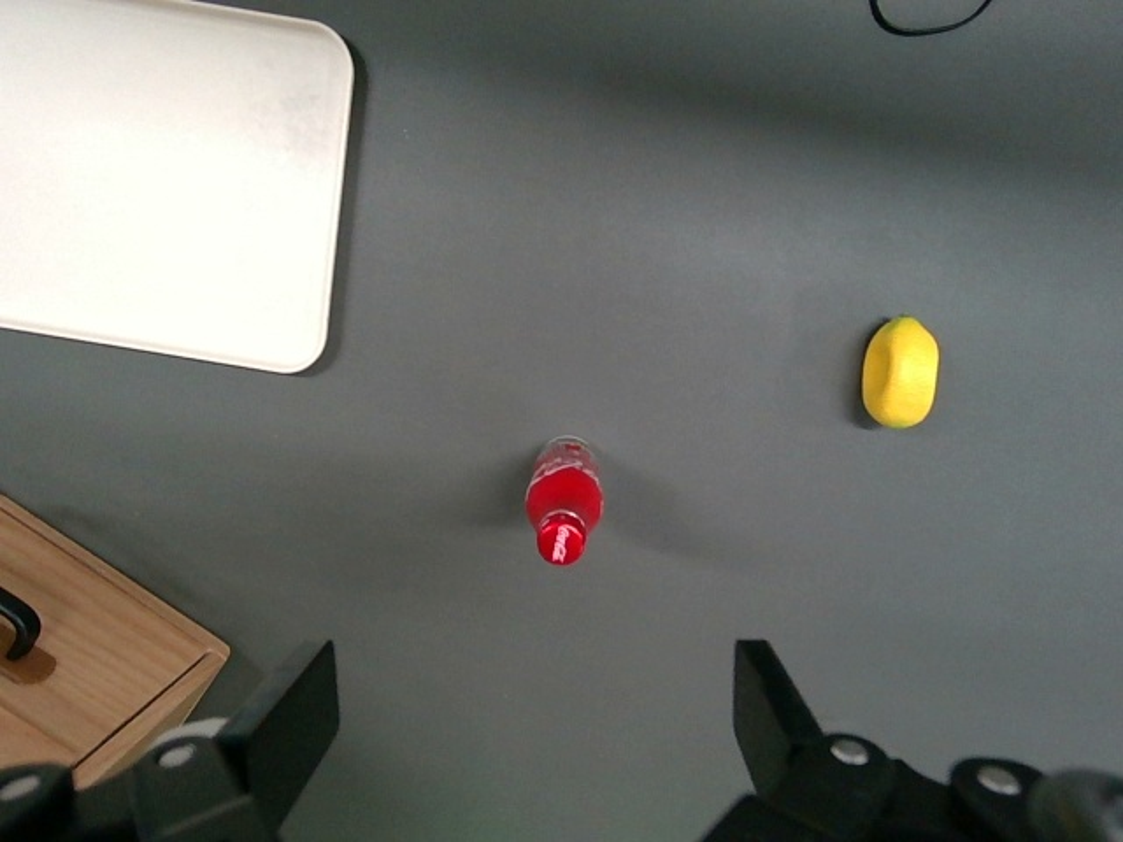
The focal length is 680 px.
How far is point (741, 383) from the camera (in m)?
0.556
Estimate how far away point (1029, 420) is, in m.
0.558
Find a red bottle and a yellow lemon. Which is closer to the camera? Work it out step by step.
Red bottle: pixel (565, 504), depth ≈ 40.9 cm
Yellow lemon: pixel (901, 372), depth ≈ 50.2 cm
Comparison: 40.9 < 50.2
Closer to the camera: red bottle
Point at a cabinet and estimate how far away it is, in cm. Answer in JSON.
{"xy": [97, 660], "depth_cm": 50.1}
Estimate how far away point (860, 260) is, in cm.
53.8
